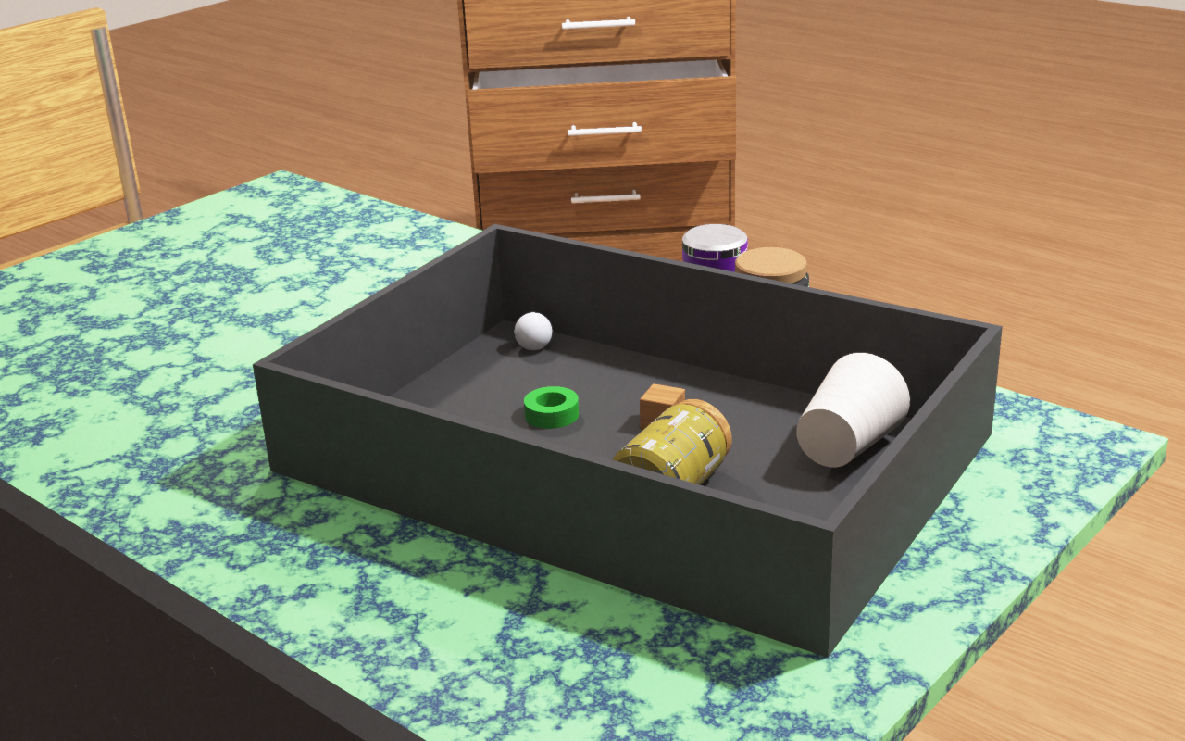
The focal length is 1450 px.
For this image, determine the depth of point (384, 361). approx. 5.1 feet
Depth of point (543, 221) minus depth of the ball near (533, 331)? approx. 4.0 feet
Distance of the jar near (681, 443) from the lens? approx. 4.3 feet
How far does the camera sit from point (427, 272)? approx. 5.2 feet
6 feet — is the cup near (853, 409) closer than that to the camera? yes
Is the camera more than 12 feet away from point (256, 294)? no
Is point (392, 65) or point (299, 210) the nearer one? point (299, 210)
